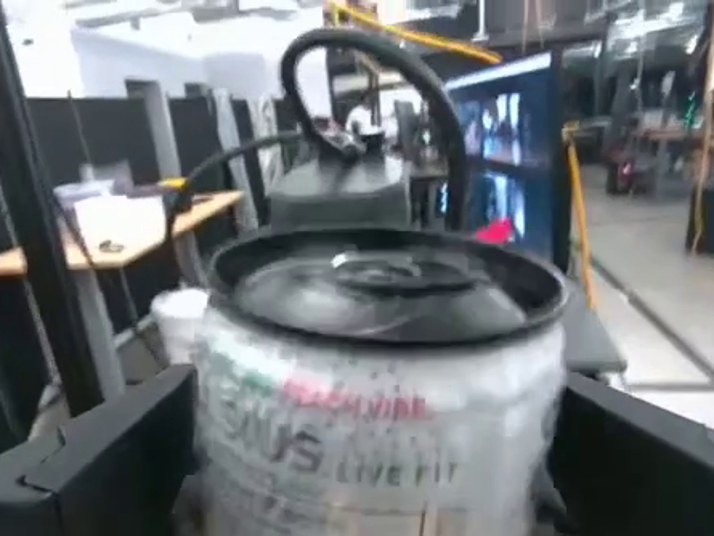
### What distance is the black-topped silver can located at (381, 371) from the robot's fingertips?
around 4.3 cm

